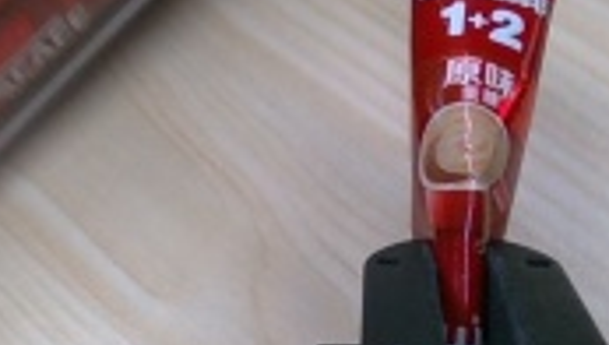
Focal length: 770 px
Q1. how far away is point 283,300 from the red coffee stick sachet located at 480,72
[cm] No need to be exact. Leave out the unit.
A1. 7

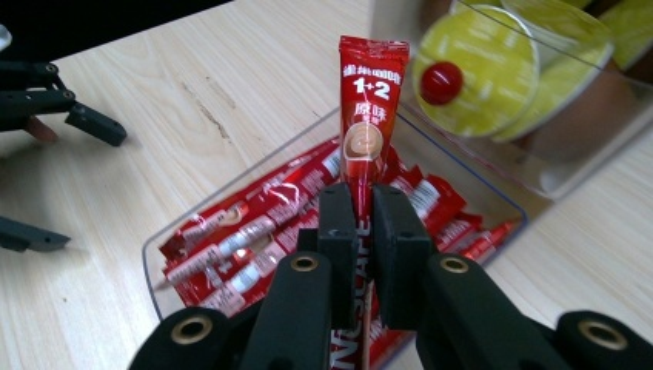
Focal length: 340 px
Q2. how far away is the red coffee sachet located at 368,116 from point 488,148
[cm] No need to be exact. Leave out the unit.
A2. 9

